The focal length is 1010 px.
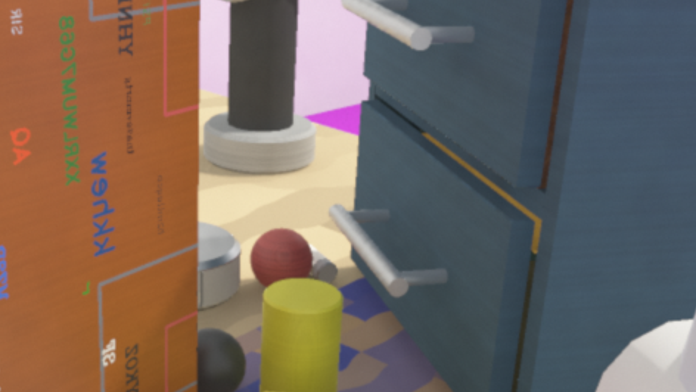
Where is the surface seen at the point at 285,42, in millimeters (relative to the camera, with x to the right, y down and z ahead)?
(-56, -137, 903)

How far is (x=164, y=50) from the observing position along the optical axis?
1.375 feet

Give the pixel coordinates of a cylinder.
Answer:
(301,338)

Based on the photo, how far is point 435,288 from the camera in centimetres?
56.2

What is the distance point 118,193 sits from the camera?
41.7 cm

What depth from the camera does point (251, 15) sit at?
887mm

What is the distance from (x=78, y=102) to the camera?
1.269 feet

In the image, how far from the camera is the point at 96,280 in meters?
0.418

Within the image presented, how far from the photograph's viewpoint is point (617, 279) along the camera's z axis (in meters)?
0.478

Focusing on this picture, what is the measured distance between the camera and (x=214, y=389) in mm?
527

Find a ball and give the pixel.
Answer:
(280, 257)
